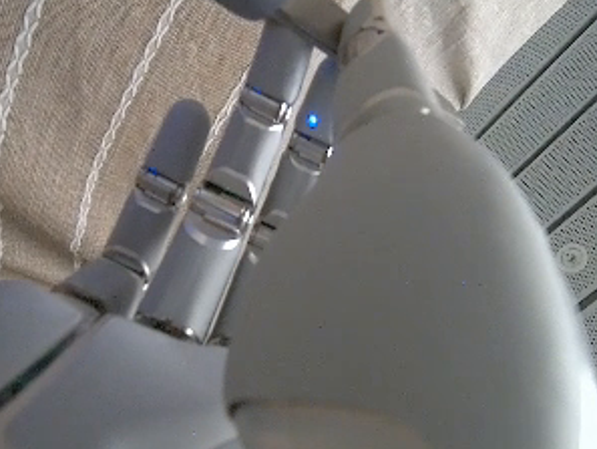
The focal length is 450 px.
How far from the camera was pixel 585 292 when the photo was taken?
110.7cm

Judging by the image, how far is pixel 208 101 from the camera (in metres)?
0.550

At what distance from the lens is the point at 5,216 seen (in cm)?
55.3

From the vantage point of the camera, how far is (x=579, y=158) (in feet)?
3.914

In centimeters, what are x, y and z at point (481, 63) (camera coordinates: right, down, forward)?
(24.8, -20.1, 61.1)

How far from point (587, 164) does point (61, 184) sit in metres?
1.230

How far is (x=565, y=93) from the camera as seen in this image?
1.262m

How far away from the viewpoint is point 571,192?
1.187 metres

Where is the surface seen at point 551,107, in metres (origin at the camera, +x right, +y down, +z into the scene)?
(0.721, -0.304, 1.275)

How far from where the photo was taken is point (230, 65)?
1.735 feet

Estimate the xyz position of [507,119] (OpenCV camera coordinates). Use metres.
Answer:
(0.631, -0.289, 1.352)

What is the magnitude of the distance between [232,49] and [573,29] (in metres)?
1.209

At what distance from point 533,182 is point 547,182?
0.036m

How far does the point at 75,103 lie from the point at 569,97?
1.270 meters

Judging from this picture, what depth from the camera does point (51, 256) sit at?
62.5 centimetres

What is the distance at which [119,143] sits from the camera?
1.801 feet
